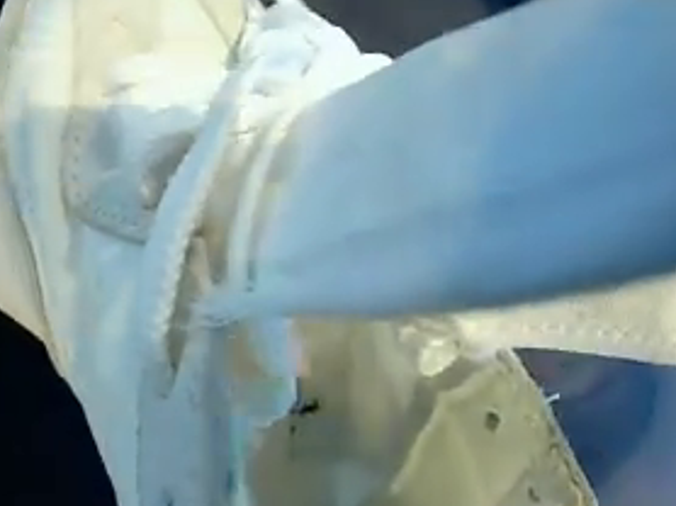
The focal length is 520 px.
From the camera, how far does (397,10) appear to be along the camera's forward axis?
0.284 metres

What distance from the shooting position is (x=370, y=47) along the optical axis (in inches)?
10.56

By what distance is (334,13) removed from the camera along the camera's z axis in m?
0.259

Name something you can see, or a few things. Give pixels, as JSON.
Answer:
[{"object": "shoe", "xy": [171, 324]}]

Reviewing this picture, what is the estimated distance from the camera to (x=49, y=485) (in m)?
0.167

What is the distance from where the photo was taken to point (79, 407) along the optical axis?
0.580ft

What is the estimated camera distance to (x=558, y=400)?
0.324 meters
